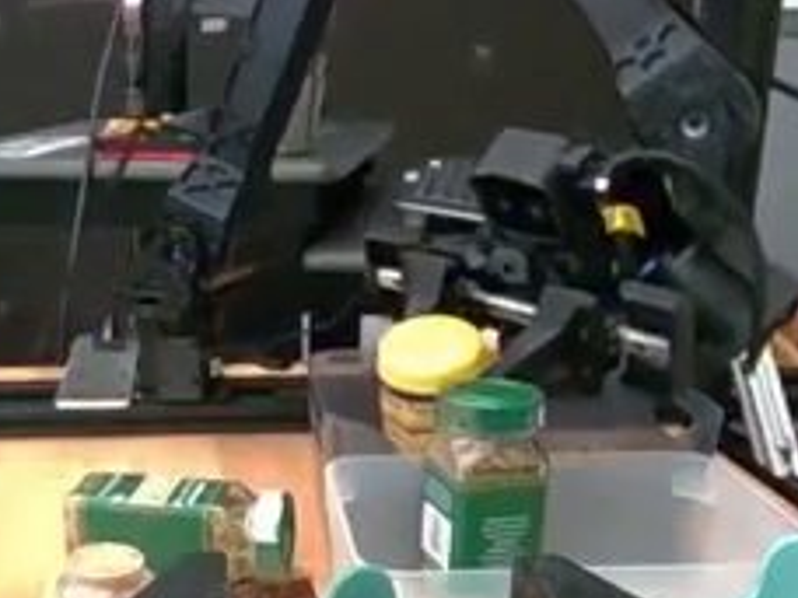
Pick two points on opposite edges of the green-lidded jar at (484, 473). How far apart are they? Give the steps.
Physical size ≈ 5.1 cm
Opposite edges: (428, 473), (547, 473)
Apparent size = 547 − 428 = 119 px
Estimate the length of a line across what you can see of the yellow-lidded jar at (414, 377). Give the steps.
Physical size ≈ 6.1 cm
Opposite edges: (383, 421), (457, 319)
Apparent size = √((457 − 383)² + (421 − 319)²) = 126 px
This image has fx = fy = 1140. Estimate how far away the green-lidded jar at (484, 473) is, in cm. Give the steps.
Depth = focal length × physical size / apparent size = 1140 × 5.1 / 119 = 48.9 cm
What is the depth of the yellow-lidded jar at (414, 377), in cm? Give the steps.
Depth = focal length × physical size / apparent size = 1140 × 6.1 / 126 = 55.2 cm
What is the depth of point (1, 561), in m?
0.587
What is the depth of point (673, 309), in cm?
53.0
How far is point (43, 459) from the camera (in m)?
0.732
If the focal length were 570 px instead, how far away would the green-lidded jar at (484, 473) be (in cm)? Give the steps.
Depth = focal length × physical size / apparent size = 570 × 5.1 / 119 = 24.4 cm
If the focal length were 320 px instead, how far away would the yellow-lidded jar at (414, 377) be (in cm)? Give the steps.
Depth = focal length × physical size / apparent size = 320 × 6.1 / 126 = 15.5 cm
